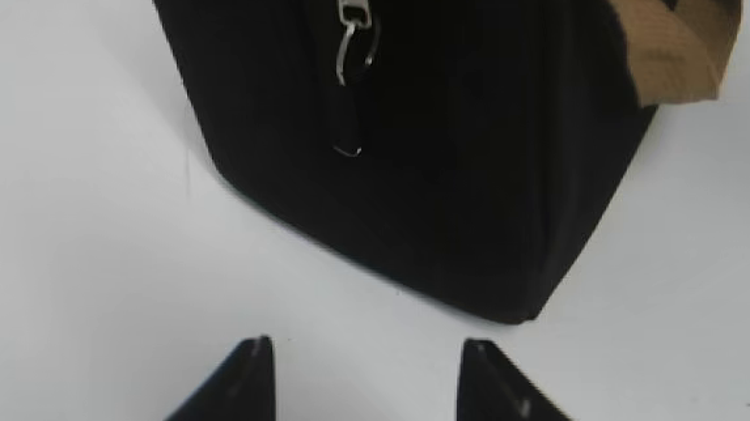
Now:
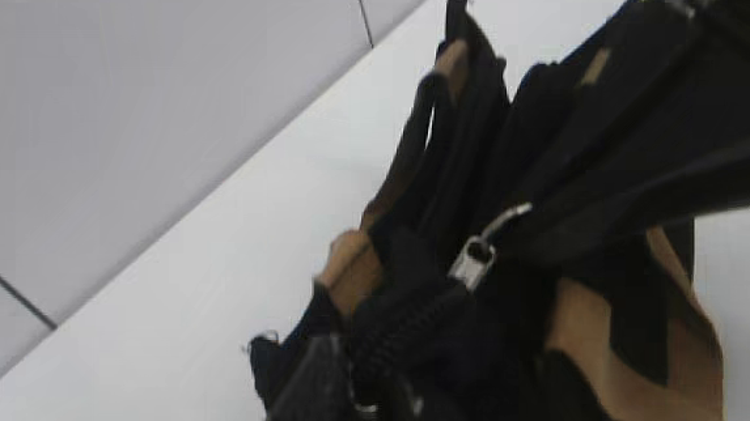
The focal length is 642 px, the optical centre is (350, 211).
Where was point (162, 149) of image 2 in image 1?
out of view
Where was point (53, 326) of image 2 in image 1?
out of view
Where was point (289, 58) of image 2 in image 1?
out of view
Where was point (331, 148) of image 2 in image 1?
out of view
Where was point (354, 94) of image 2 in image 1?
out of view
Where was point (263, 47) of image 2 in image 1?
out of view
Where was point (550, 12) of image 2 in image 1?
out of view
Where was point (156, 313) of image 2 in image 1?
out of view
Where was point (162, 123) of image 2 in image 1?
out of view
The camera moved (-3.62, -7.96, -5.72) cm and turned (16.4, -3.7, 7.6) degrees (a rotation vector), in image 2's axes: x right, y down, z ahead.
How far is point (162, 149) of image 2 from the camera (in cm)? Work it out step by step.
In image 1: out of view, so can't triangulate
Depth ≈ 55.0 cm
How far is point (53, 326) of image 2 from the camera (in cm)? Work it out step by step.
In image 1: out of view, so can't triangulate
Depth ≈ 53.9 cm
